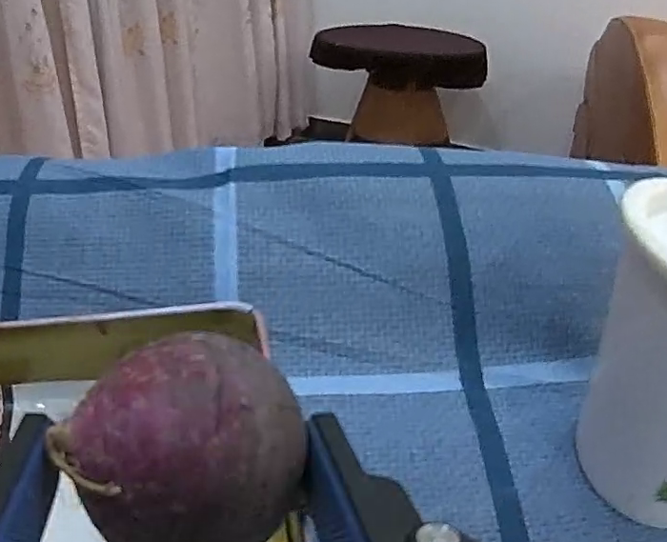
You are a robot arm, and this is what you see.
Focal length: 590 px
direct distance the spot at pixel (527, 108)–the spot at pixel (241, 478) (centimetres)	247.0
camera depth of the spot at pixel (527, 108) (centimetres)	230.2
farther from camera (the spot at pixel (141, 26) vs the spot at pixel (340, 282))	spot at pixel (141, 26)
